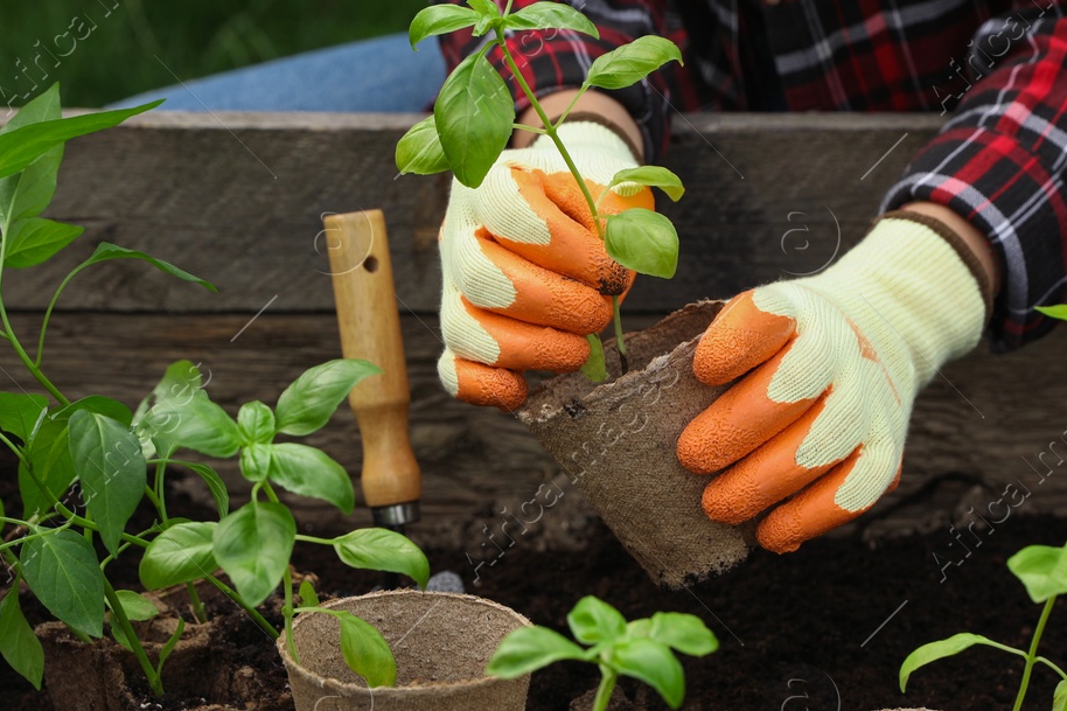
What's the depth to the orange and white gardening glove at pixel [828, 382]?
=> ~871 millimetres
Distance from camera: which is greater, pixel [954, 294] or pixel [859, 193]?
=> pixel [859, 193]
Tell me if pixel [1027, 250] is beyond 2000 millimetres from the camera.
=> no
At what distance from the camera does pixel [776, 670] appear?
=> ~980 millimetres
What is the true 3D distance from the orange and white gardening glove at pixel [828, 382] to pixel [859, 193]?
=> ~283 millimetres
